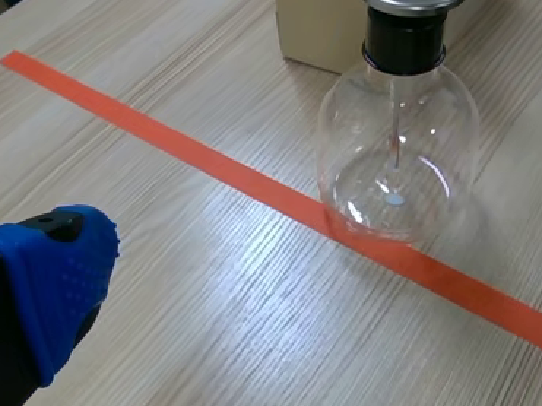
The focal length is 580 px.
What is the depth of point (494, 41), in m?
0.455
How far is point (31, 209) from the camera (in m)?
0.397
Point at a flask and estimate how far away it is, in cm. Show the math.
Pixel: (398, 121)
Opposite edges: (326, 97), (471, 97)
Size in pixels = 471 − 326 = 145 px
True size ≈ 7.8 cm
Distance = focal length × true size / size in pixels = 580 × 7.8 / 145 = 31.2 cm
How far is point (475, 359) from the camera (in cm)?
30.2
